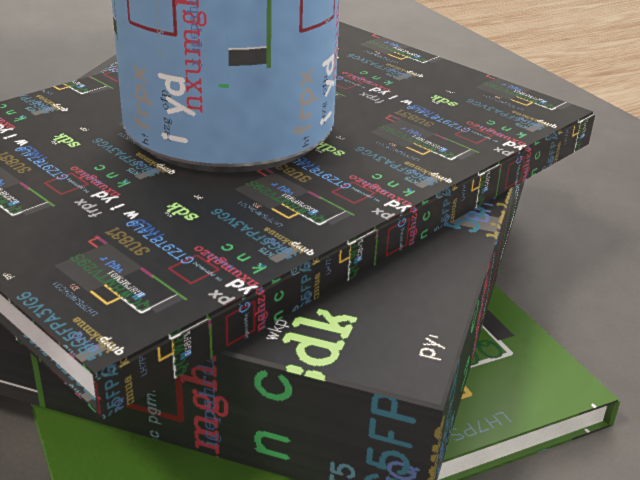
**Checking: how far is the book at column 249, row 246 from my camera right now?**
Looks like 22.2cm.

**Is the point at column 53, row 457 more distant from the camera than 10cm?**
yes

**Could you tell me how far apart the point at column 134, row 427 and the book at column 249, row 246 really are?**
~5.7cm

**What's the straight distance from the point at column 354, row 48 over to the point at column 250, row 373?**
Estimated: 17.8cm.

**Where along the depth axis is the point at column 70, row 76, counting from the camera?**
Its depth is about 46.3cm.

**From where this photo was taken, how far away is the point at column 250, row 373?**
The point at column 250, row 373 sits about 20.6cm away.

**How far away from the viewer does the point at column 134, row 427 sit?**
23.0cm or so.

